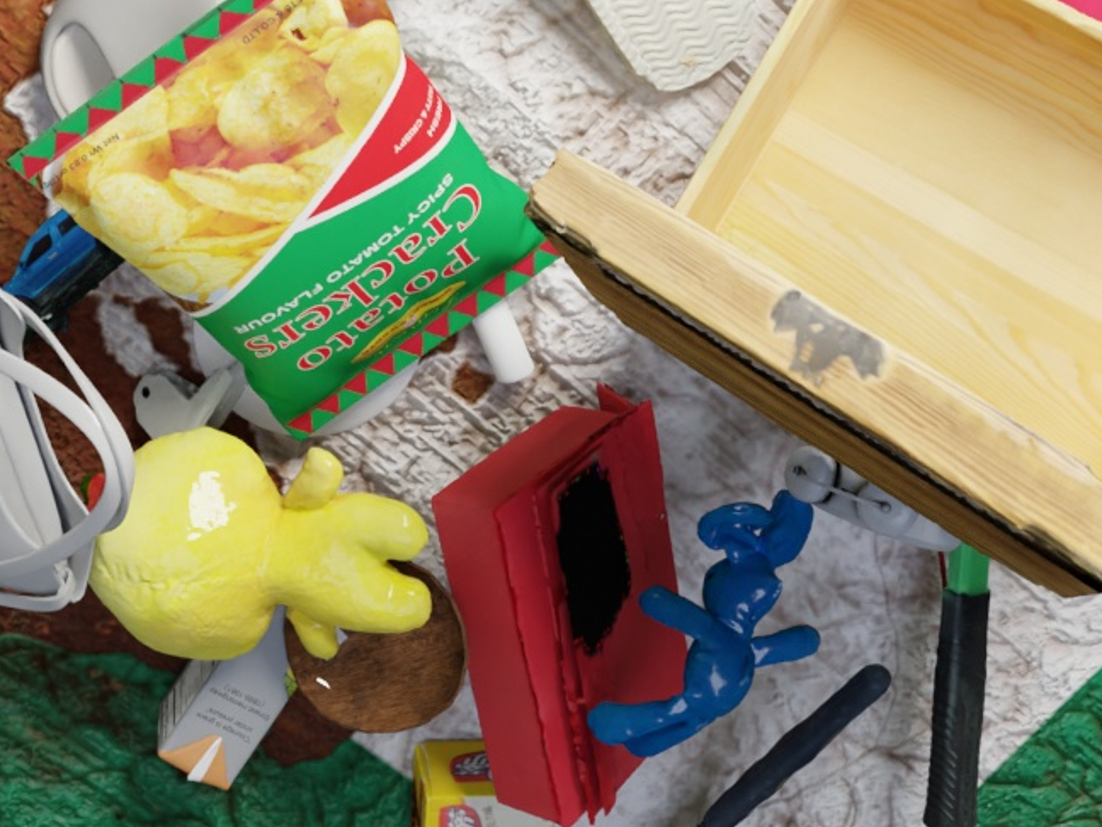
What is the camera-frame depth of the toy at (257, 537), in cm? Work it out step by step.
Edges: (94, 544), (427, 542)
True size parallel to the image plane ≈ 18.1 cm
Size in the image = √((427 - 94)² + (544 - 542)²) = 333 px
Focal length ≈ 1560 px
Depth = focal length · true size / size in the image = 1560 · 18.1 / 333 = 84.8 cm
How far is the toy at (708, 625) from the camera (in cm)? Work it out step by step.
Edges: (807, 504), (597, 739)
True size parallel to the image plane ≈ 17.0 cm
Size in the image = √((807 - 597)² + (739 - 504)²) = 315 px
Depth = focal length · true size / size in the image = 1560 · 17.0 / 315 = 84.2 cm
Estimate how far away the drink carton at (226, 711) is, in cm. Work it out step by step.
Edges: (283, 614), (178, 769)
True size parallel to the image plane ≈ 11.2 cm
Size in the image = √((283 - 178)² + (769 - 614)²) = 187 px
Depth = focal length · true size / size in the image = 1560 · 11.2 / 187 = 93.4 cm
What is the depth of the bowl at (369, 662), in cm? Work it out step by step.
Edges: (285, 646), (465, 646)
True size parallel to the image plane ≈ 10.2 cm
Size in the image = 465 - 285 = 180 px
Depth = focal length · true size / size in the image = 1560 · 10.2 / 180 = 88.4 cm
